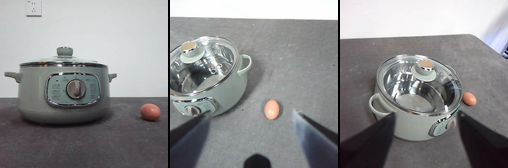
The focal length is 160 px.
Q: What distance separates the spot at pixel <226, 78> from the camera?
A: approximately 40.5 cm
Q: Who's farther from the camera here, the egg @ <272, 109> or the spot at pixel <285, 31>?
A: the spot at pixel <285, 31>
Q: Please determine whether the spot at pixel <235, 7> is closer to the camera than the spot at pixel <241, 114>. Return a boolean.
A: false
Q: Please determine how far apart the egg @ <272, 109> and the spot at pixel <285, 31> are.
A: approximately 41.9 cm
Q: In this image, which is closer: the spot at pixel <286, 32> or the spot at pixel <285, 138>?
A: the spot at pixel <285, 138>
